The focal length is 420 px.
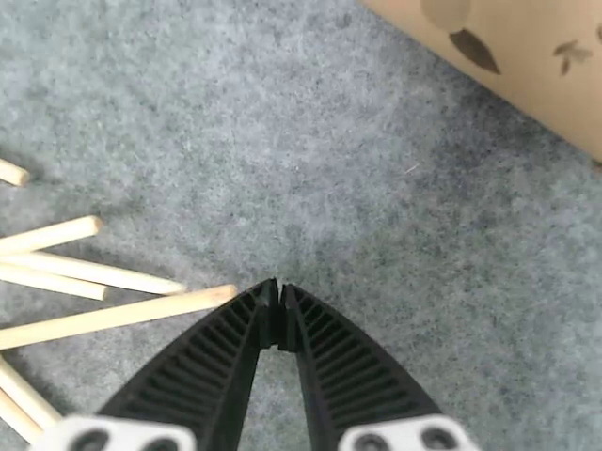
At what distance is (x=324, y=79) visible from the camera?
5.58 inches

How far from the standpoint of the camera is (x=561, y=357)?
0.429ft

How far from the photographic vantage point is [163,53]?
144 millimetres

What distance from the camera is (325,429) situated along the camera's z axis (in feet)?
0.254

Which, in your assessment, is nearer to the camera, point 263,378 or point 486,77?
point 486,77

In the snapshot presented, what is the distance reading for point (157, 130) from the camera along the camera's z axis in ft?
0.465

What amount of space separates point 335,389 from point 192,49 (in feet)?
0.388

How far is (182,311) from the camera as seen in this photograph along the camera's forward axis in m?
0.131

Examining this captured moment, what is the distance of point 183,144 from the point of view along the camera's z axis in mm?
141

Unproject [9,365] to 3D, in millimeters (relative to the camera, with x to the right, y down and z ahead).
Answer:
(-94, 44, 133)

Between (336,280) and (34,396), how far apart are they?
0.327 ft

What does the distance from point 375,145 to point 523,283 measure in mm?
64

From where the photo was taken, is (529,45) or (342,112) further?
(342,112)

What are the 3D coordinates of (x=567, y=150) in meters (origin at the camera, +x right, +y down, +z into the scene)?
(0.083, -0.024, 0.136)

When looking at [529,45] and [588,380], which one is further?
[588,380]

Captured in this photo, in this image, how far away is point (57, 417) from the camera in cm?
13.1

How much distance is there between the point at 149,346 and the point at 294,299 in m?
0.054

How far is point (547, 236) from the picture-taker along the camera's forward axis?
0.134 metres

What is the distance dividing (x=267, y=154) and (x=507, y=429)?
0.114 metres

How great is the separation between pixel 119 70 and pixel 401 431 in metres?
0.138

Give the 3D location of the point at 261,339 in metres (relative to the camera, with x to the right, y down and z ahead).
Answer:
(-0.013, 0.031, 0.115)
